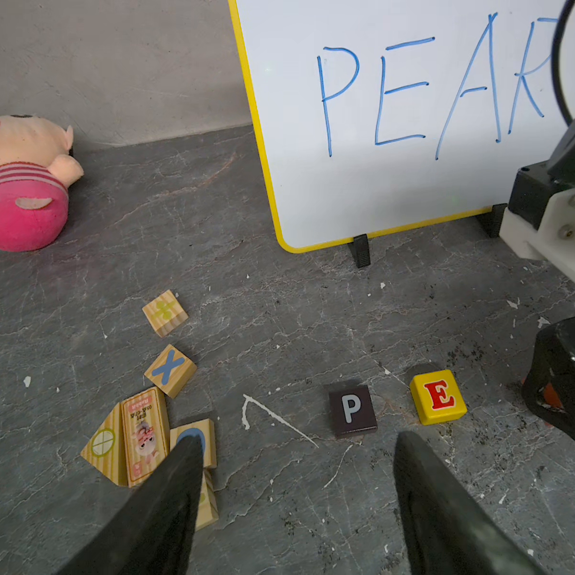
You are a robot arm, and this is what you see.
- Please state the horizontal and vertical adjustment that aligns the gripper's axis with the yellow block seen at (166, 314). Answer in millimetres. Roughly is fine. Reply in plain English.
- The alignment correction needed for the yellow block seen at (166, 314) in gripper coordinates is 121 mm left and 76 mm down.
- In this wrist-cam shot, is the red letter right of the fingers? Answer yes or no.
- Yes.
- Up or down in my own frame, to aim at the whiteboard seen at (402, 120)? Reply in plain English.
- It has to go up to point at the whiteboard.
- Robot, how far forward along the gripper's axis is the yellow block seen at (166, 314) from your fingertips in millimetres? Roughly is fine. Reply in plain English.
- Approximately 186 mm.
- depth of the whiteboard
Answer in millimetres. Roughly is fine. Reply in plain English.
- The camera is 269 mm from the whiteboard.
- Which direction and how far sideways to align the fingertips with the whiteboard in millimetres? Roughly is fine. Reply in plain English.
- 87 mm right or so.
